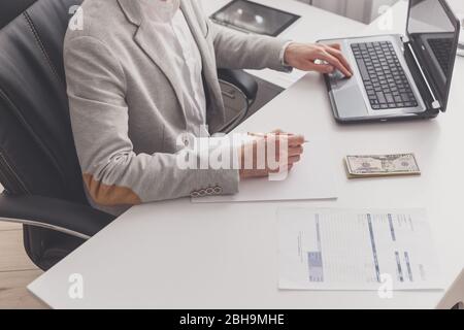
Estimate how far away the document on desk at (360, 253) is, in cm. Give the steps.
Endpoints: (278, 249), (435, 249)
Actual size: about 28.5 cm
Size in the image = 435 - 278 = 157 px
Focal length: about 550 px
Depth = focal length * actual size / size in the image = 550 * 28.5 / 157 = 99.8 cm
